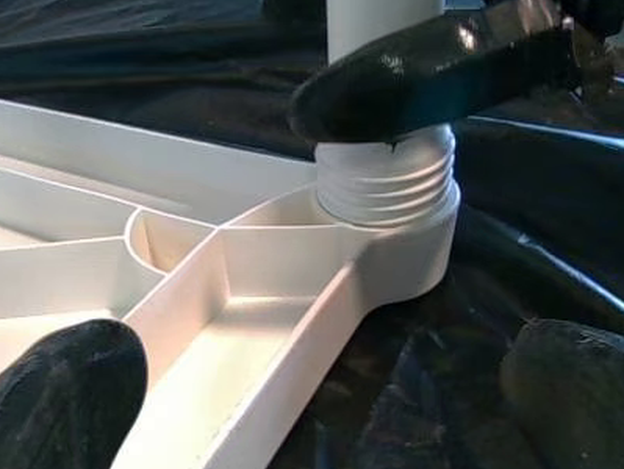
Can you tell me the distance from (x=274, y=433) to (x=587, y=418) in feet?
0.36

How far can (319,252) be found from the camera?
219 mm

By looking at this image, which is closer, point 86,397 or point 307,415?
point 86,397

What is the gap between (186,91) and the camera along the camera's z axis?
1.318 feet

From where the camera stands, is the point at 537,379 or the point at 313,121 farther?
the point at 313,121

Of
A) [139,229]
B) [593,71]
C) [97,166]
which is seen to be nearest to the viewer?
[593,71]

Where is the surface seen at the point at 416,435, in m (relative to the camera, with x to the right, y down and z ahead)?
(0.030, 0.060, 0.184)

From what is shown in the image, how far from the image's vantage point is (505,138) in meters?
0.31

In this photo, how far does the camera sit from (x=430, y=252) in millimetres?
224

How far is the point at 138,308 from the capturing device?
0.18 meters

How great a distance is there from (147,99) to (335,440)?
0.931 feet

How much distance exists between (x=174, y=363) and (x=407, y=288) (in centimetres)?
8.6

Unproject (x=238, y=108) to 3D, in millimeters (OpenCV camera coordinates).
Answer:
(-45, -74, 374)

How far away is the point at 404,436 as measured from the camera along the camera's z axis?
184 mm

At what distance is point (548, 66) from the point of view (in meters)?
0.18

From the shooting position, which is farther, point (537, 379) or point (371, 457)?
point (371, 457)

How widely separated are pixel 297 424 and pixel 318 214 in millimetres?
75

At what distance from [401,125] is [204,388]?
0.10 meters

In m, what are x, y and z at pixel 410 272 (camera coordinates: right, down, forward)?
(0.034, 0.014, 0.224)

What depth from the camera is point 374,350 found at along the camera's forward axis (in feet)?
0.69

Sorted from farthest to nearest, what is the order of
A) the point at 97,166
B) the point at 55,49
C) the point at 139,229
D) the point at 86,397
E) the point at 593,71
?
1. the point at 55,49
2. the point at 97,166
3. the point at 139,229
4. the point at 593,71
5. the point at 86,397

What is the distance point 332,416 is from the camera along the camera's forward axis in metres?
0.19
